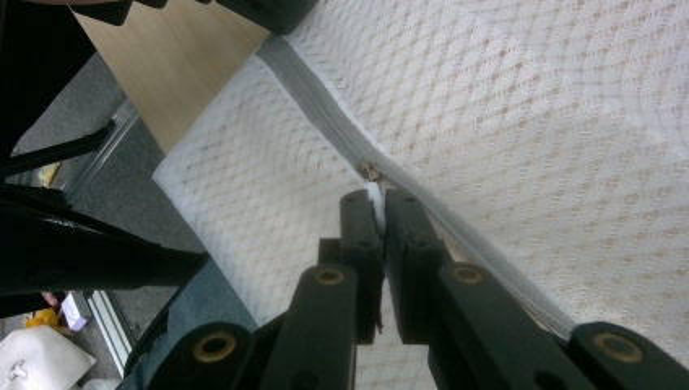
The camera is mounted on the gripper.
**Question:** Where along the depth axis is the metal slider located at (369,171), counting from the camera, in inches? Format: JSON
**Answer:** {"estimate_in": 6.0}

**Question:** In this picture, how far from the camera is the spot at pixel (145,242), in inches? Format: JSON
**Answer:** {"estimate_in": 14.2}

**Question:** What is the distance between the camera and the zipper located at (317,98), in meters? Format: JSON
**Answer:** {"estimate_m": 0.166}

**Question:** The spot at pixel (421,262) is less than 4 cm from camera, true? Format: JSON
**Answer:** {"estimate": false}

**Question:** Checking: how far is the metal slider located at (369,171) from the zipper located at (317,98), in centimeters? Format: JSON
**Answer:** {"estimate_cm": 4.4}

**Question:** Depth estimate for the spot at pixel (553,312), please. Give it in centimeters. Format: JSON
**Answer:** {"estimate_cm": 12.3}

